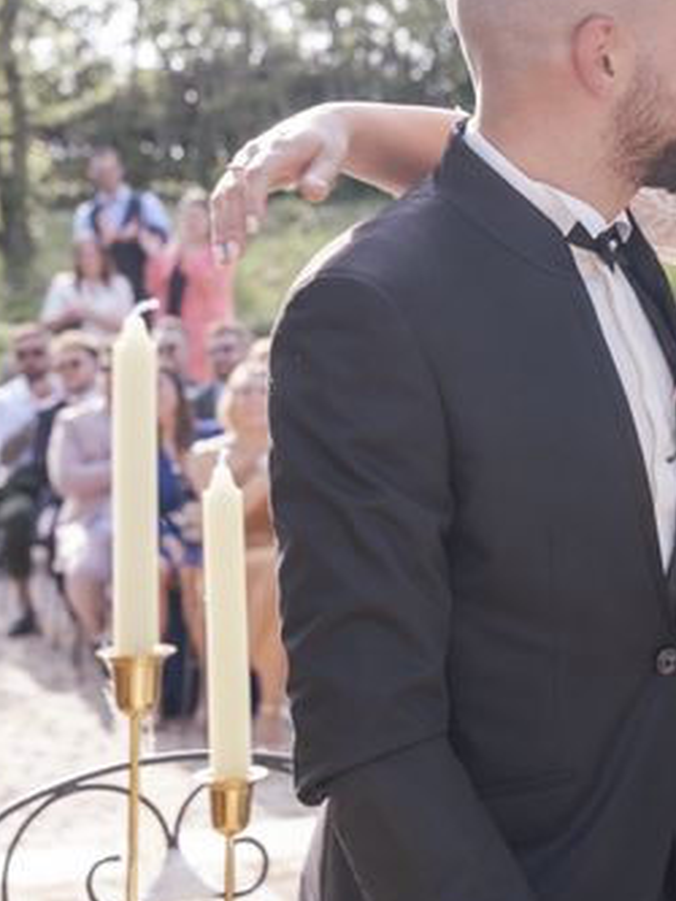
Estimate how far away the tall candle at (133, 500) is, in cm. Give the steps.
Edge pixels: (135, 308), (135, 654)
Real span ≈ 24.9 cm
Apparent span = 654 − 308 = 346 px
Focal length ≈ 2050 px
Depth = focal length × real span ÷ apparent span = 2050 × 24.9 ÷ 346 = 147.5 cm
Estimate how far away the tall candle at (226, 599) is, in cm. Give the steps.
Edge pixels: (222, 458), (232, 780)
Real span ≈ 24.7 cm
Apparent span = √((232 − 222)² + (780 − 458)²) = 322 px
Depth = focal length × real span ÷ apparent span = 2050 × 24.7 ÷ 322 = 157.3 cm
